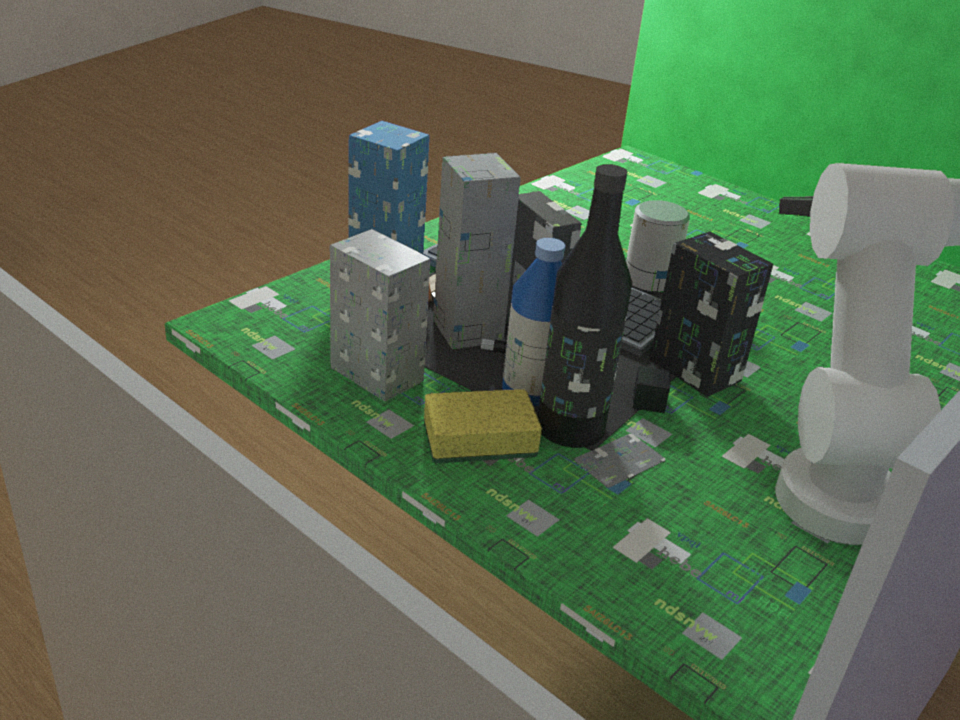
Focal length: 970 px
range to the can seen at <654, 243>:
1301 millimetres
lens-to-box seen at <378, 313> distance:
1036 millimetres
Distance (the box seen at <378, 313>, the block seen at <651, 389>):
317 millimetres
measured depth of the block seen at <651, 389>:
1093 millimetres
measured depth of pixel <607, 386>:
1013 millimetres
pixel <620, 459> vs pixel <502, 337> closest:
pixel <620, 459>
pixel <535, 419> distance to camera:
1019 millimetres
